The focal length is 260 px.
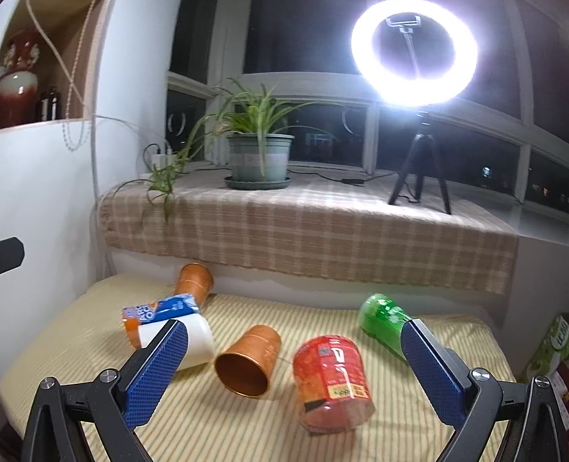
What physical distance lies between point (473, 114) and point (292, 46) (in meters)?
0.936

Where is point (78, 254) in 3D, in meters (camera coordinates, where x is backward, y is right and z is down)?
(-0.474, -0.507, 0.048)

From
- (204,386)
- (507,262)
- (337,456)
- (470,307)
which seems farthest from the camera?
(470,307)

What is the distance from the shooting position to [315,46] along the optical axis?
970 mm

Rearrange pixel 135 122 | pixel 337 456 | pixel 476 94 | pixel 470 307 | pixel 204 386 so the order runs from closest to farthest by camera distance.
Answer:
pixel 337 456 → pixel 204 386 → pixel 470 307 → pixel 135 122 → pixel 476 94

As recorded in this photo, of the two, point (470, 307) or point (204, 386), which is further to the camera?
point (470, 307)

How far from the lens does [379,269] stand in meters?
0.426

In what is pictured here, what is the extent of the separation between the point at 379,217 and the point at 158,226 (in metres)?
0.434

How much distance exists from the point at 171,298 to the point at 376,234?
13.85 inches

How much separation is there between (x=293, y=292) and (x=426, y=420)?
0.329 m

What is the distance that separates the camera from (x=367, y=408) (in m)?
0.203

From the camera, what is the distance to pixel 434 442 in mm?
179

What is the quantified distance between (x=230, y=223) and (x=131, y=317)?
0.240 meters

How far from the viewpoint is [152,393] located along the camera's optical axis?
69mm

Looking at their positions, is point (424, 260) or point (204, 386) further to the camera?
point (424, 260)

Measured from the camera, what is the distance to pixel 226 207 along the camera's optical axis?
453 mm

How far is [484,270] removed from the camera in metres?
0.377

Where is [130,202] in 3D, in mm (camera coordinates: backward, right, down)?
(-494, -343, -69)

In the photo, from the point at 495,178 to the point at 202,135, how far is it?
151.5 cm

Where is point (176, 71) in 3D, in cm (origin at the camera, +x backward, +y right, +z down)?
(-84.5, -45.2, -67.3)

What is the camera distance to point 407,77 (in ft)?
1.322

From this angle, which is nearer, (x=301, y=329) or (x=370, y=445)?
(x=370, y=445)

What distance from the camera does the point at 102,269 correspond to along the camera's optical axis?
54.4cm
